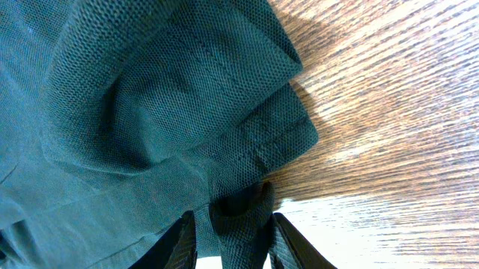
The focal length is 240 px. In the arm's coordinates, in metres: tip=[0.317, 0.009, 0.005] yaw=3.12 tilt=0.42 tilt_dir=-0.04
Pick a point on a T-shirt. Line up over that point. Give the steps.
T-shirt: at (153, 115)
Where the gripper would land: (236, 222)
Offset right in the image ≈ -0.033 m
Offset up in the image ≈ 0.040 m
Image right, in the arm's axes = (cos(yaw), sin(yaw)) = (cos(3.12), sin(3.12)) = (-1.000, 0.022)
Image up, in the arm's axes = (-sin(yaw), cos(yaw)) = (-0.022, -1.000)
Move = offset right × image right + offset up × image up = -0.033 × (-1.000, 0.022) + 0.040 × (-0.022, -1.000) = (0.032, -0.041) m
Target = tip + move = (0.317, 0.009) + (0.032, -0.041) = (0.349, -0.032) m
Distance to move = √(0.032² + (-0.041)²) = 0.052 m
Lined up before the move (within 0.02 m)? 0.052 ≥ 0.02, so no
